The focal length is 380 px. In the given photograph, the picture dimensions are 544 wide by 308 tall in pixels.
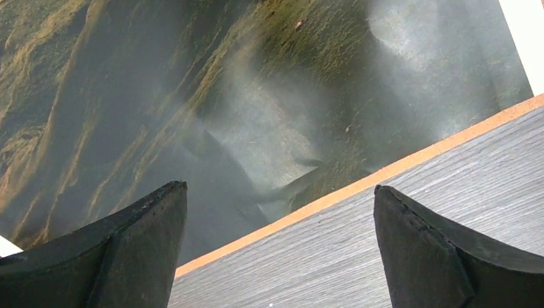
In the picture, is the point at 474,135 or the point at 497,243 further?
the point at 474,135

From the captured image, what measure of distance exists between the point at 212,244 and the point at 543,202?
0.185m

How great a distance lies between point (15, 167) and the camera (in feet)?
0.644

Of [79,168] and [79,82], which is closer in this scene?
[79,82]

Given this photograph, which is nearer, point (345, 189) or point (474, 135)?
point (474, 135)

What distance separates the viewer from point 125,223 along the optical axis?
0.329 feet

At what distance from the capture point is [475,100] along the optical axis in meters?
0.162

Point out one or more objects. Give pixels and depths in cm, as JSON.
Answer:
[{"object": "brown backing board", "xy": [405, 164], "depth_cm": 18.4}]

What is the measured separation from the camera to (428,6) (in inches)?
5.53

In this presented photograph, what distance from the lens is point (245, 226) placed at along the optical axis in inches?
8.41

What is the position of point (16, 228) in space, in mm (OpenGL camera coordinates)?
(-146, -42, -222)

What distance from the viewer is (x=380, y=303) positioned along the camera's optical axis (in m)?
0.256

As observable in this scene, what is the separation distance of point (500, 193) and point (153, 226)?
0.582 feet

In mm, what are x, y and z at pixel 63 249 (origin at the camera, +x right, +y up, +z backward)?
(-45, -21, -84)

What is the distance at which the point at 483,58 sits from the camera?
150mm

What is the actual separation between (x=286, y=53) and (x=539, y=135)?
0.128m

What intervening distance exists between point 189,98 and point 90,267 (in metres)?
0.103

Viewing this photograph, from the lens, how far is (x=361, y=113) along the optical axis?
0.556ft
